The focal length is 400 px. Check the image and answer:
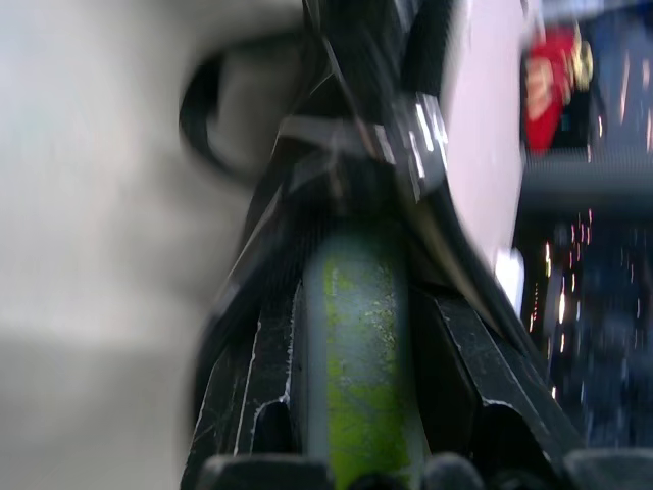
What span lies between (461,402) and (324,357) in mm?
26

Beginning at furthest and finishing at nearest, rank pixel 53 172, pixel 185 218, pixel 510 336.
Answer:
pixel 185 218 > pixel 53 172 > pixel 510 336

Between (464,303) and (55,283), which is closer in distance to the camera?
(464,303)

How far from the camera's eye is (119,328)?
0.110m

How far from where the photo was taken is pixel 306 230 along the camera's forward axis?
8.4 cm

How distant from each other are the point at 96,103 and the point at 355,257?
7.9 cm

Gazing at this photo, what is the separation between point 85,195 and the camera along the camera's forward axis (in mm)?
102

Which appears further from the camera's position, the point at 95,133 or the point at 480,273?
the point at 95,133

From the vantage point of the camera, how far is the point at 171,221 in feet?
0.399

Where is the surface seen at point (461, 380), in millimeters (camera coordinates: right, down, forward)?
(22, 21, 63)

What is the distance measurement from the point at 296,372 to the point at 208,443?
18mm

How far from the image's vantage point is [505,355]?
6.6cm

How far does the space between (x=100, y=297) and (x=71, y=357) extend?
1.6 cm

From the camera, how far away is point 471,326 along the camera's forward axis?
70 millimetres

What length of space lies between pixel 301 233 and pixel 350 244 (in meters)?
0.010

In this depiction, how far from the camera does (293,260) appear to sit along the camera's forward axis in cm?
8.3

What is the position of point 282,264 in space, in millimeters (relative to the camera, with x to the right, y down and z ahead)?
(-8, 4, 82)

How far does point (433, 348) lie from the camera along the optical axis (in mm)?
74

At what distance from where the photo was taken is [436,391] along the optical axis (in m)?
0.070

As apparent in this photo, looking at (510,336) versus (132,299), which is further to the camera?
(132,299)

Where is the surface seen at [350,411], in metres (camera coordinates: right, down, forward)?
(0.005, 0.031, 0.075)

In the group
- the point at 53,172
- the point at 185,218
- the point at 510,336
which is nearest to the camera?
the point at 510,336
